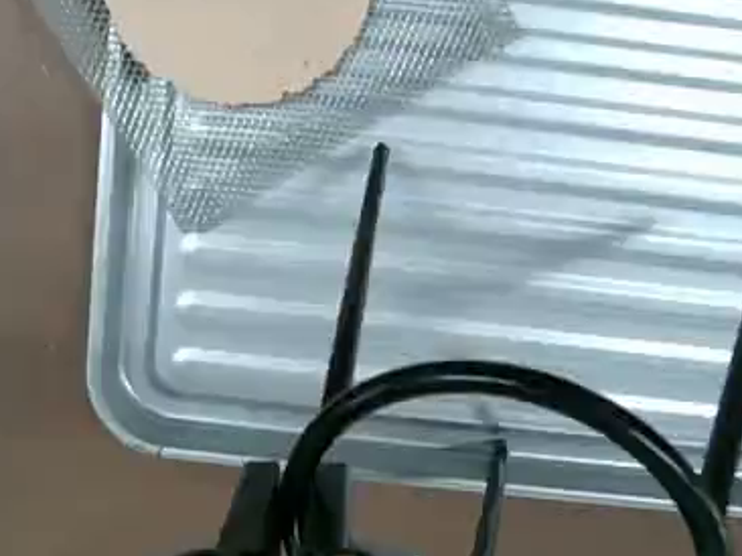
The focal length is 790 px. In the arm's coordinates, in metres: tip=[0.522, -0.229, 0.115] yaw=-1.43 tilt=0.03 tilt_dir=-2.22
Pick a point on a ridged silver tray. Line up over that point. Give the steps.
Ridged silver tray: pixel (712, 76)
Going straight down, the gripper lands at: (315, 348)
Gap right in the picture ≈ 0.131 m
Gap up in the picture ≈ 0.091 m
Picture right, in the arm's axes = (cos(yaw), sin(yaw)) = (cos(-1.43), sin(-1.43)) = (0.140, -0.990)
Picture up, in the arm's axes = (-sin(yaw), cos(yaw)) = (0.990, 0.140)
Move = gap right * picture right + gap up * picture up = 0.131 * (0.140, -0.990) + 0.091 * (0.990, 0.140) = (0.108, -0.117) m
New position = tip + move = (0.522, -0.229) + (0.108, -0.117) = (0.630, -0.346) m
Distance to move = sqrt(0.108^2 + (-0.117)^2) = 0.159 m
Lined up before the move (within 0.02 m)? 0.159 >= 0.02, so no
